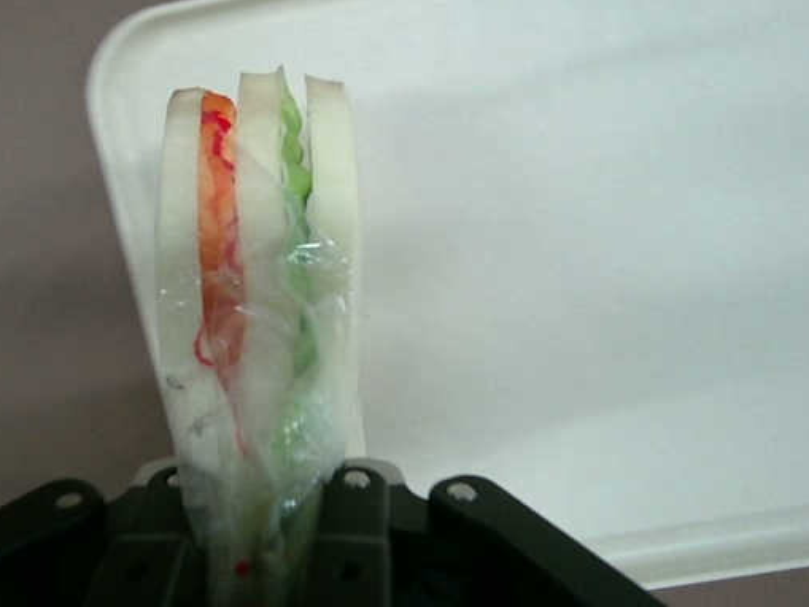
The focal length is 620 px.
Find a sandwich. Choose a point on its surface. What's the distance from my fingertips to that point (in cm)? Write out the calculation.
Where the fingertips would meet: pixel (277, 431), depth ≈ 16.3 cm
Sandwich: pixel (258, 321), depth ≈ 12.2 cm
Forward = object depth − fingertip depth = 12.2 − 16.3 = -4.1 cm
Right of the fingertips ≈ -0.1 cm
Down from the fingertips ≈ -3.5 cm
Distance = √(forward² + right² + down²) = √((-4.1)² + (-0.1)² + (-3.5)²) = 5.4 cm
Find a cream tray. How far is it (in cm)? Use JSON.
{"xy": [574, 161], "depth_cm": 23.7}
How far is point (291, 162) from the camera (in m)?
0.137
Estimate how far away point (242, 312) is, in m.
0.122
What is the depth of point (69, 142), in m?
0.244
